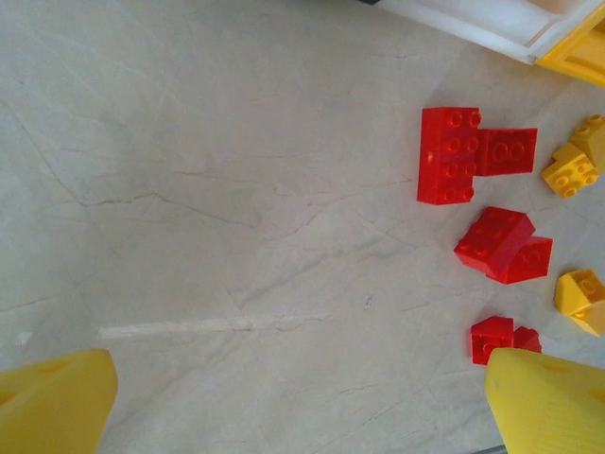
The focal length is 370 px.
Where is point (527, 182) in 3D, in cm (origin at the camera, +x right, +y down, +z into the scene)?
(19.0, -3.8, 30.2)

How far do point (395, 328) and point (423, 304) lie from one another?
2.9cm

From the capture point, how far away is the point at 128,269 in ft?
0.666

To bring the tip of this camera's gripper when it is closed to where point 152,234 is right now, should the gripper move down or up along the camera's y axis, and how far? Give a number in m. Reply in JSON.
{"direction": "up", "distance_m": 0.032}

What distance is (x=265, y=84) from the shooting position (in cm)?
20.8

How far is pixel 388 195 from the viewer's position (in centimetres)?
25.5

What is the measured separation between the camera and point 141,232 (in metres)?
0.201

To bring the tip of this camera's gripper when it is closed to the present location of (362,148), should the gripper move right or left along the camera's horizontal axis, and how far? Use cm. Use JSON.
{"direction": "right", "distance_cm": 4.1}

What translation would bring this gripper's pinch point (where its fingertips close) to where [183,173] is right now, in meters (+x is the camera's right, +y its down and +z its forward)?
(-0.063, -0.065, 0.110)

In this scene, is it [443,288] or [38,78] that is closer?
[38,78]

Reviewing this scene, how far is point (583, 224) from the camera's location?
342 millimetres

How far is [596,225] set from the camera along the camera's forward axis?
1.144ft

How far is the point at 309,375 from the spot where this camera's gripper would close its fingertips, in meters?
0.186

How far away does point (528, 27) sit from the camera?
21.7 centimetres

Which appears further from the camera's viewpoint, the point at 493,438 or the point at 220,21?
the point at 493,438

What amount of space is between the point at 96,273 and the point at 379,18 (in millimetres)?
220

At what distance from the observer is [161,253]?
208 mm

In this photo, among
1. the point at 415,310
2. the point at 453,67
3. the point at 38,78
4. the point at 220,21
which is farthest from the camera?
the point at 415,310

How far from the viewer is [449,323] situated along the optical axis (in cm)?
30.5

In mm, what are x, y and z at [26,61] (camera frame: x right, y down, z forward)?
(-123, -76, 167)

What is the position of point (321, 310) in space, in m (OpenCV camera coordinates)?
(0.017, 0.057, 0.256)

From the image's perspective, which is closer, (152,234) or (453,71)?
(152,234)

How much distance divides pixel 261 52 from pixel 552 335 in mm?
374

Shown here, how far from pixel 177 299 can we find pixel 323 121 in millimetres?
137

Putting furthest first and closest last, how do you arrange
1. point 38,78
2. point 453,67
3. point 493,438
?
point 493,438, point 453,67, point 38,78

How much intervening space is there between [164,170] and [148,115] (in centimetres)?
2.9

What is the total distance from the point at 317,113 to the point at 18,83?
0.492 ft
